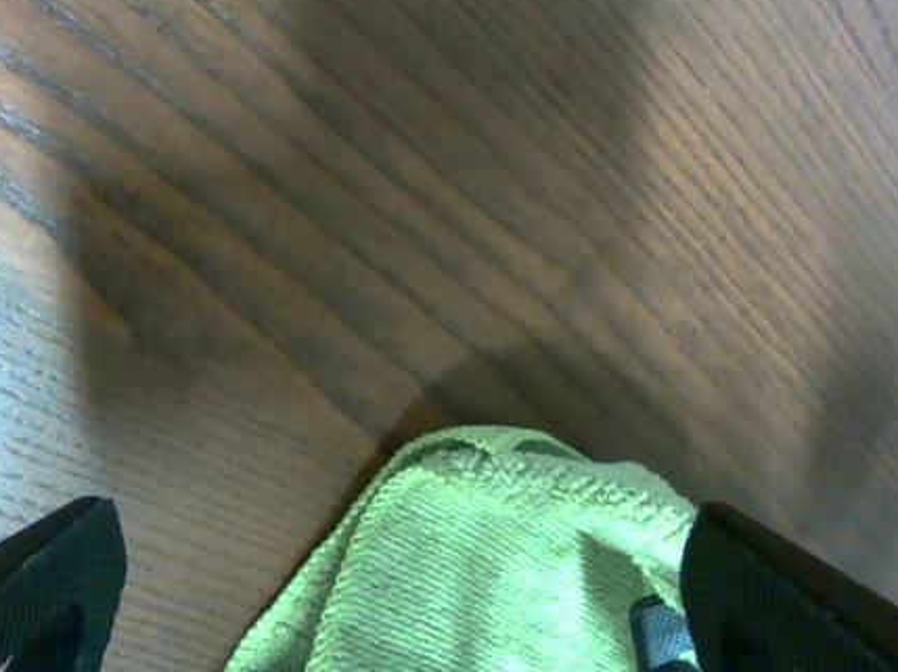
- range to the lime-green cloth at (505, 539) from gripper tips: 4in.
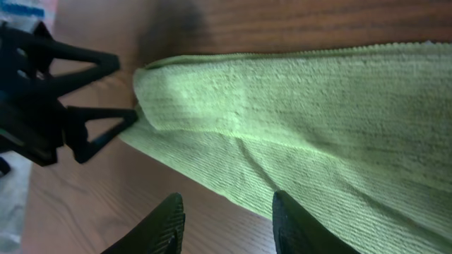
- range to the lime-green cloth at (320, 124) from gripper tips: 3in.
